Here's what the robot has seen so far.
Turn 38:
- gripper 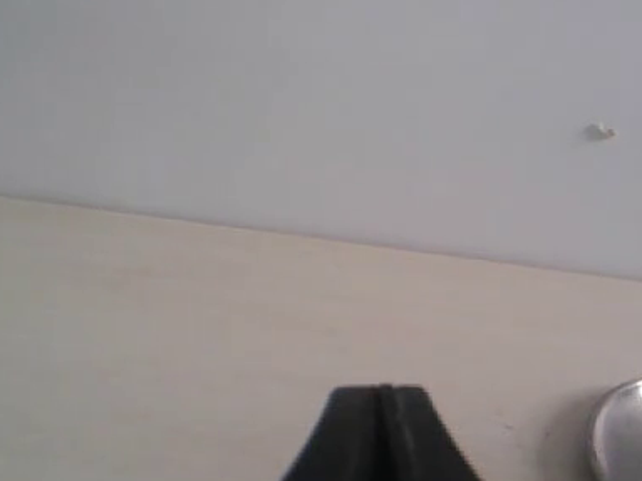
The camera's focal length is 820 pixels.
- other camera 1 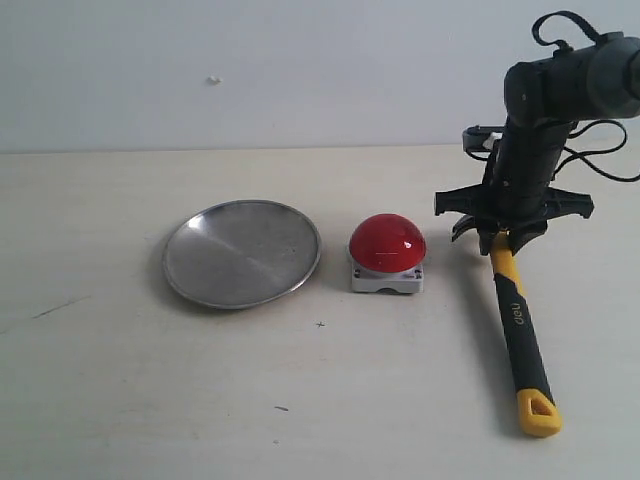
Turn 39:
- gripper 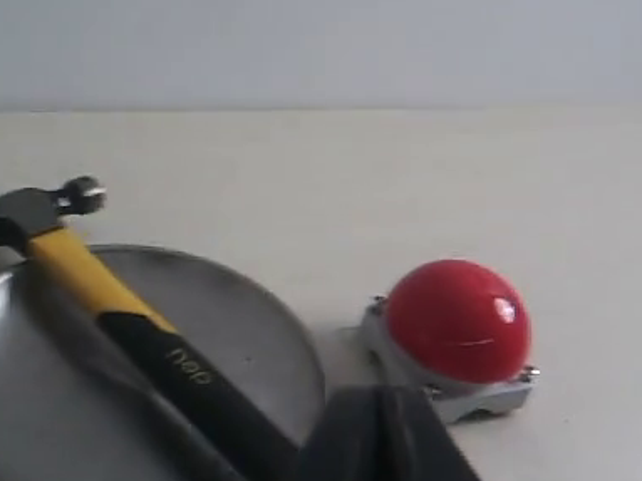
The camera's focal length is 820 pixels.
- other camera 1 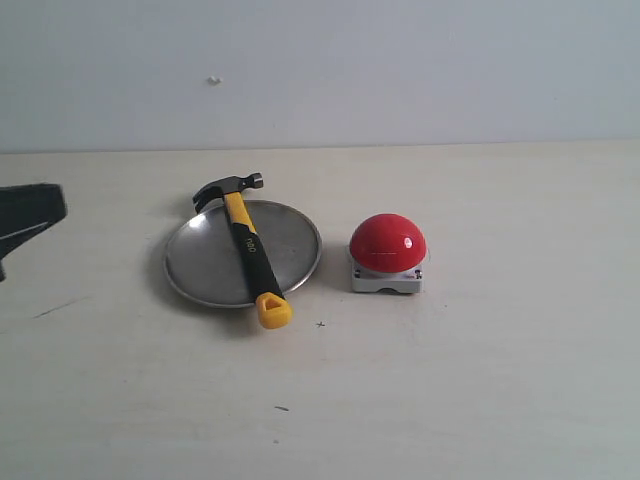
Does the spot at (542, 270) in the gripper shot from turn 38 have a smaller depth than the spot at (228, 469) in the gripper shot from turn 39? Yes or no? no
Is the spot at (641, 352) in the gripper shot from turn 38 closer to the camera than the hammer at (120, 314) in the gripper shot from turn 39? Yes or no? no
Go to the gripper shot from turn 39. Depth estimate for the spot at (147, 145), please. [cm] 63.5 cm
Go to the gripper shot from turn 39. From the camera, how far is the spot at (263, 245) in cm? 57.5 cm
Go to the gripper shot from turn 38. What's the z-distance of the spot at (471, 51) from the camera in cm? 63.1 cm
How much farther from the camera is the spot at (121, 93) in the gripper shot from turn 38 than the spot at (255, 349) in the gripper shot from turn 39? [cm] 19.5 cm
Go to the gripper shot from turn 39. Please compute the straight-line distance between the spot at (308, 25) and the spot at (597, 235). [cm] 30.4 cm
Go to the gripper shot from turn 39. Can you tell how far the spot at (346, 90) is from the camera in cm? 75.5 cm
